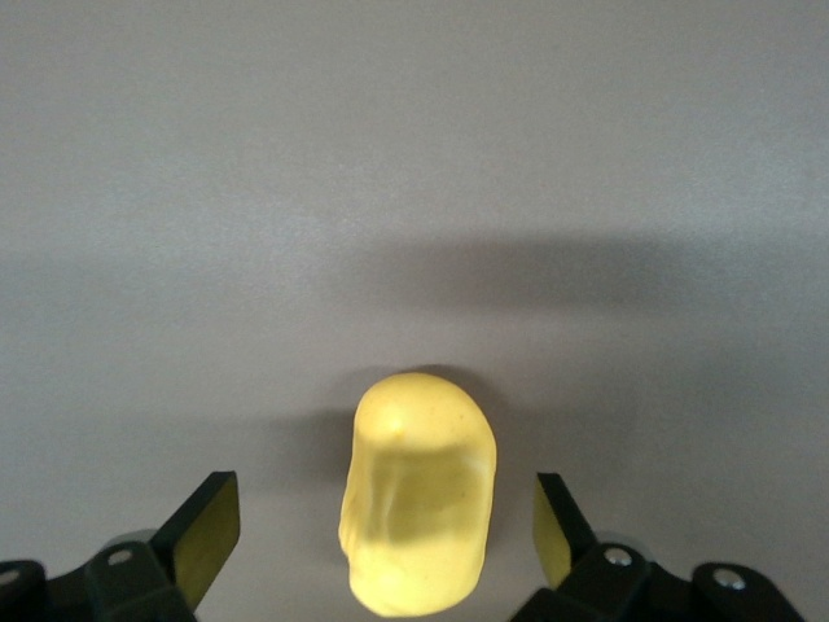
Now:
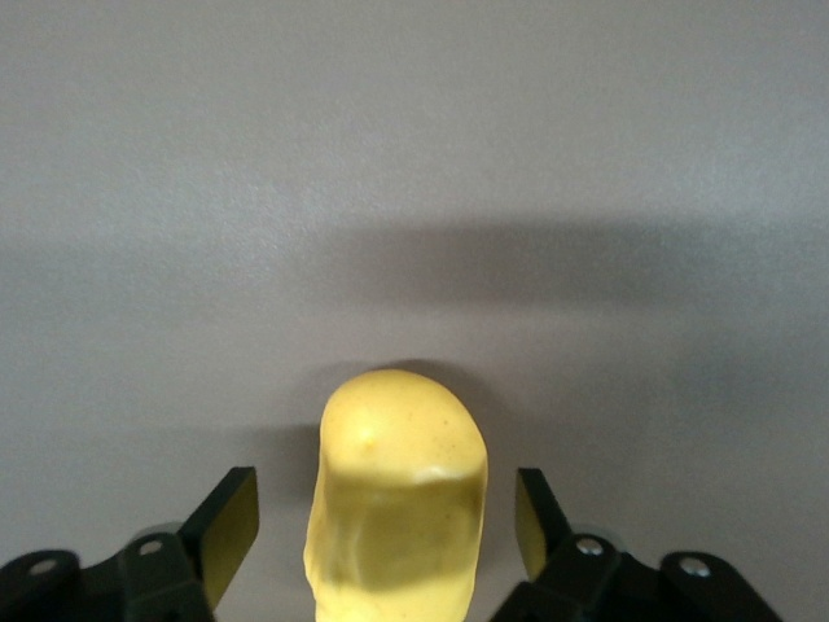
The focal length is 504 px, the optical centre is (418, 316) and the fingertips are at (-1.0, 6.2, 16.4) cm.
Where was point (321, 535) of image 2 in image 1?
[356, 511]
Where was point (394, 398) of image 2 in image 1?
[418, 395]
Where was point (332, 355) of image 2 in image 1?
[362, 361]
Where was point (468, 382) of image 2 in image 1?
[479, 384]
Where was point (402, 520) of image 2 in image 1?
[425, 498]
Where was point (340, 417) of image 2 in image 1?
[373, 411]
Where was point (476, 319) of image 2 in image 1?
[486, 330]
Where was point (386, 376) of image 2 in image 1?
[410, 378]
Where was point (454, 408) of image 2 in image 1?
[468, 405]
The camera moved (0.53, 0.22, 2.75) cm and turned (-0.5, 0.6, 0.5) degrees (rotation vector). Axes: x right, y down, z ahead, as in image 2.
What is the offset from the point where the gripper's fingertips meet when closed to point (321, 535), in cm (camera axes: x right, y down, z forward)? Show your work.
In image 1: (356, 511)
Lens distortion: small
Without the rotation = (356, 511) rotated by (0.5, -0.6, -0.5) degrees = (353, 507)
Shift in x = 353 - 321 = 32 px
Pixels from centre = 353 - 418 = -65 px
Depth = (focal length * move right - pixels from centre * move ahead) / shift = (504 * 0.53 - (-65) * 2.75) / 32 = (267.12 - (-178.75)) / 32 = 445.87 / 32 = 13.9 cm
Right of the camera = (x - centre x) * depth / focal length = (321 - 418) * 13.9 / 504 = -2.7 cm
Down from the camera = (y - centre y) * depth / focal length = (535 - 316) * 13.9 / 504 = 6.0 cm
From the fingertips = (right, down, depth) - fingertips = (-2.7, 6.0, 13.9) - (-1.0, 6.2, 16.4) = (-1.7, -0.2, -2.5) cm
Would the fingertips close on that exact spot? maybe
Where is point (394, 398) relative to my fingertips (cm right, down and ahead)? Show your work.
In image 1: (418, 395)
Lens distortion: small
Without the rotation = (418, 395) rotated by (0.5, -0.6, -0.5) degrees = (413, 391)
Shift in x = 413 - 394 = 19 px
Pixels from centre = 413 - 418 = -5 px
Depth = (focal length * move right - pixels from centre * move ahead) / shift = (504 * 0.53 - (-5) * 2.75) / 19 = (267.12 - (-13.75)) / 19 = 280.87 / 19 = 14.8 cm
Right of the camera = (x - centre x) * depth / focal length = (394 - 418) * 14.8 / 504 = -0.7 cm
Down from the camera = (y - centre y) * depth / focal length = (398 - 316) * 14.8 / 504 = 2.4 cm
From the fingertips = (right, down, depth) - fingertips = (-0.7, 2.4, 14.8) - (-1.0, 6.2, 16.4) = (0.3, -3.8, -1.6) cm
Would the fingertips close on that exact spot? no
